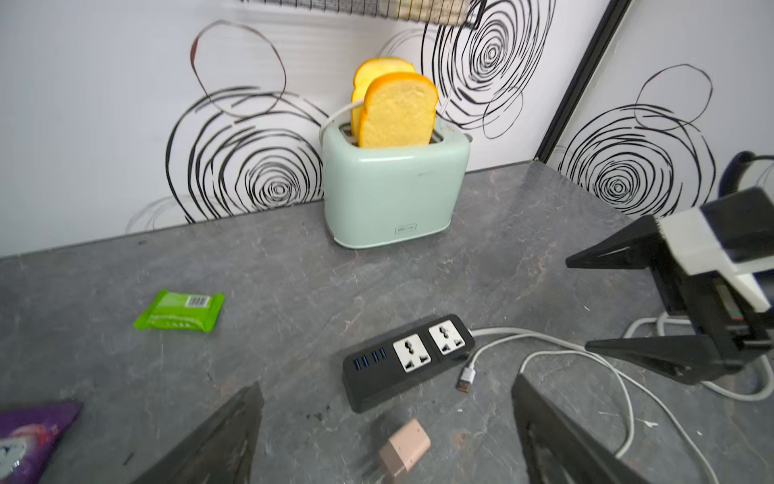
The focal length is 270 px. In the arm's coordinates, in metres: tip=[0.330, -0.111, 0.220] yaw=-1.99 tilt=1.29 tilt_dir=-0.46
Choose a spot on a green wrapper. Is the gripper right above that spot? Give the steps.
Green wrapper: at (175, 311)
Where the gripper would land: below the picture
Gap right in the picture ≈ -0.230 m
Gap up in the picture ≈ 0.154 m
Picture right, in the arm's axes = (cos(yaw), sin(yaw)) = (cos(-1.99), sin(-1.99)) = (-0.407, -0.913)
Picture up, in the arm's axes = (-sin(yaw), cos(yaw)) = (0.913, -0.407)
Move = gap right * picture right + gap up * picture up = -0.230 * (-0.407, -0.913) + 0.154 * (0.913, -0.407) = (0.234, 0.147) m
Goal = tip + move = (0.330, -0.111) + (0.234, 0.147) = (0.564, 0.036) m
Length of the move = sqrt(0.234^2 + 0.147^2) = 0.276 m
Lined up (within 0.02 m)? 0.276 >= 0.02, so no
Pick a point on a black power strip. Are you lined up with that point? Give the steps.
Black power strip: at (415, 355)
Where the gripper would land: below the picture
Gap right in the picture ≈ 0.060 m
Gap up in the picture ≈ 0.110 m
Picture right, in the arm's axes = (cos(yaw), sin(yaw)) = (cos(-1.99), sin(-1.99)) = (-0.407, -0.913)
Picture up, in the arm's axes = (-sin(yaw), cos(yaw)) = (0.913, -0.407)
Move = gap right * picture right + gap up * picture up = 0.060 * (-0.407, -0.913) + 0.110 * (0.913, -0.407) = (0.076, -0.100) m
Goal = tip + move = (0.330, -0.111) + (0.076, -0.100) = (0.406, -0.211) m
Length of the move = sqrt(0.076^2 + (-0.100)^2) = 0.126 m
Lined up (within 0.02 m)? 0.126 >= 0.02, so no
